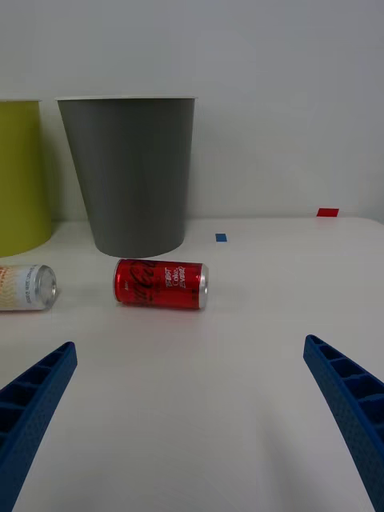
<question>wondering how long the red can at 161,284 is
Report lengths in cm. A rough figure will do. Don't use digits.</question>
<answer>Eleven centimetres.</answer>
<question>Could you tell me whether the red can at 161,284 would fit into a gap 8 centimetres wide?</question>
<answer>Yes.</answer>
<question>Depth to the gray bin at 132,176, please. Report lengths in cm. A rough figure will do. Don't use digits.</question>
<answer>Forty-four centimetres.</answer>
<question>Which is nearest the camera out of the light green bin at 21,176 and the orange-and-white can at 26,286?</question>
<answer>The orange-and-white can.</answer>
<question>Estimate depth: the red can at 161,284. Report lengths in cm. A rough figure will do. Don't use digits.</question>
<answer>Thirty-five centimetres.</answer>
